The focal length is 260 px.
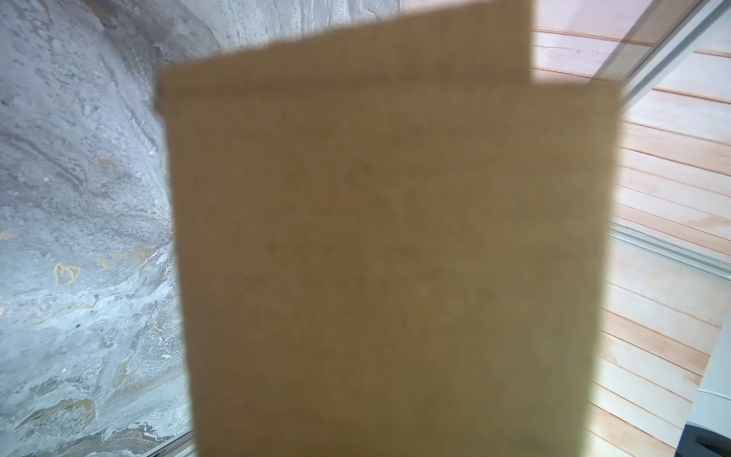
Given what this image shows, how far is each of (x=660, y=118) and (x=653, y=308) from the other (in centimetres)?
52.9

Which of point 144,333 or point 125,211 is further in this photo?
point 144,333

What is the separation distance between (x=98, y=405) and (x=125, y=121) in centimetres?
23.2

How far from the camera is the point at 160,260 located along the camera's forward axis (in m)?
0.228

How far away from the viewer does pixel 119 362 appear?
9.03 inches

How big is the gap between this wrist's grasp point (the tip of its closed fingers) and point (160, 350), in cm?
27.1

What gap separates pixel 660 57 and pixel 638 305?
0.664 meters

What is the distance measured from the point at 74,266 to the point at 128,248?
0.031 m

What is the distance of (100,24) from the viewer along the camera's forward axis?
0.143 m

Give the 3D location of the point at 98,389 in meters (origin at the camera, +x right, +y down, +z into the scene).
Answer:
(-0.225, 0.125, 0.221)

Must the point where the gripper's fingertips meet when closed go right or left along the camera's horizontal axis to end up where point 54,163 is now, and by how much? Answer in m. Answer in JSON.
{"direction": "left", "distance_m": 0.175}

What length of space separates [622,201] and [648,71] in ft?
1.448

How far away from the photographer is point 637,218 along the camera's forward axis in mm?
684

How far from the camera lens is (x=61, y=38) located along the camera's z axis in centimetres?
13.4

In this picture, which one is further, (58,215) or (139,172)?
(139,172)

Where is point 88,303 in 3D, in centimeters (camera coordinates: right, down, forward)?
(-20.0, 4.7, 19.0)

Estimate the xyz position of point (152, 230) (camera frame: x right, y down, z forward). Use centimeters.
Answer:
(-16.9, -0.4, 21.1)

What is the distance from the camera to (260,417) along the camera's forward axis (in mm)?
53

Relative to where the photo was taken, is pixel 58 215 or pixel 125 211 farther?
pixel 125 211

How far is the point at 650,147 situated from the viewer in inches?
19.58

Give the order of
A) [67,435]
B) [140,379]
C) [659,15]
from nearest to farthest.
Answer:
[67,435] → [140,379] → [659,15]

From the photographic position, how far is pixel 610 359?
722 millimetres

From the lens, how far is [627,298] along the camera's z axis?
0.714 meters

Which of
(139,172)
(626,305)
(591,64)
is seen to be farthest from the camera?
(626,305)

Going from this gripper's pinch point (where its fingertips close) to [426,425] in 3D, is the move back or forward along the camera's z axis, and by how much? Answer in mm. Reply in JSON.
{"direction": "back", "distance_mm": 44}

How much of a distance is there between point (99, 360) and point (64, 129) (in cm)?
17.4

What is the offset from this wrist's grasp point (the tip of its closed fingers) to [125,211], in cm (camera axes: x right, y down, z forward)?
(-17.1, -6.8, 9.5)
